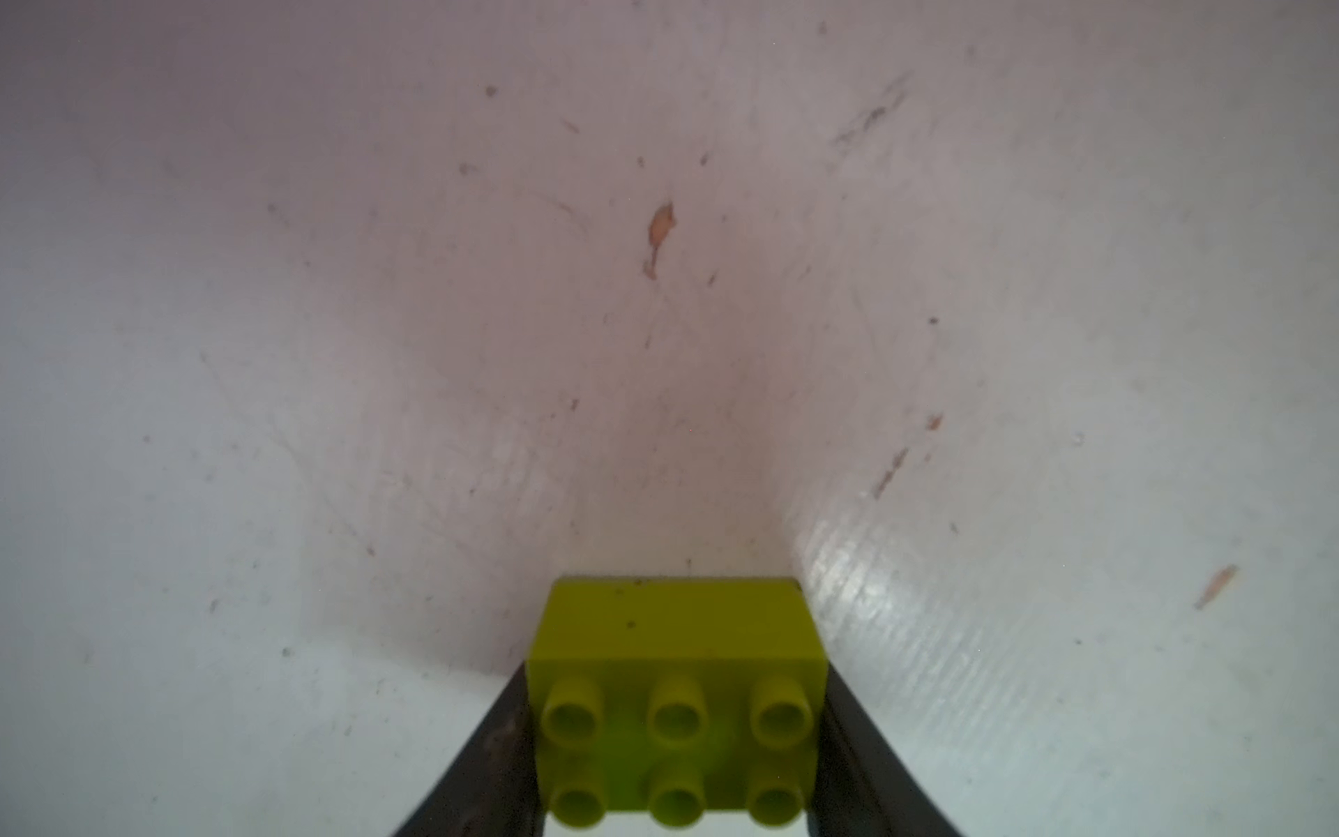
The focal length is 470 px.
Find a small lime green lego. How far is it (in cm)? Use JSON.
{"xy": [676, 672], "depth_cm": 7.3}
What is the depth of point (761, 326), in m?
0.078
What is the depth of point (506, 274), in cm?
7.7
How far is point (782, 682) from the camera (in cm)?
7.4
